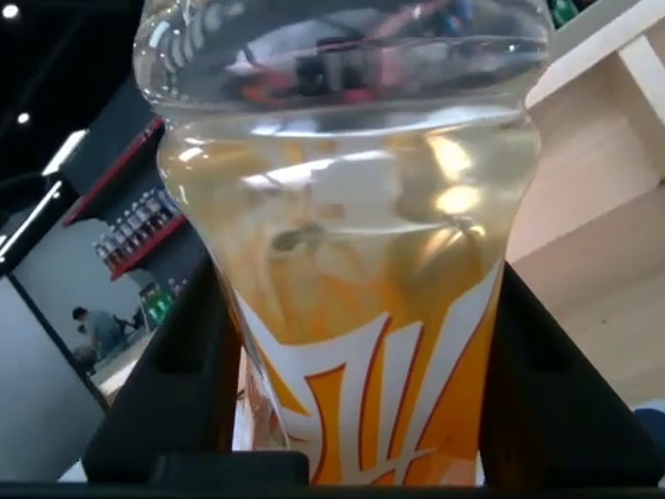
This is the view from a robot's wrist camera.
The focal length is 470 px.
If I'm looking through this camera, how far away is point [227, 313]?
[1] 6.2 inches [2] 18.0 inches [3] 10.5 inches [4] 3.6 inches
4
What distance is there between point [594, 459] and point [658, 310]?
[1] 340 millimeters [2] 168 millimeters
1
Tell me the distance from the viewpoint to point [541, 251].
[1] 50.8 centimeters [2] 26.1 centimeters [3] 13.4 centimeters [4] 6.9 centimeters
1
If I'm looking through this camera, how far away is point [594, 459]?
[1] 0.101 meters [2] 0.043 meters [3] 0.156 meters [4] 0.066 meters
4
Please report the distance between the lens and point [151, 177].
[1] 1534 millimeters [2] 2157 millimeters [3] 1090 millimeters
2
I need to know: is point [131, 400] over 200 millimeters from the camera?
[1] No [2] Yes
1
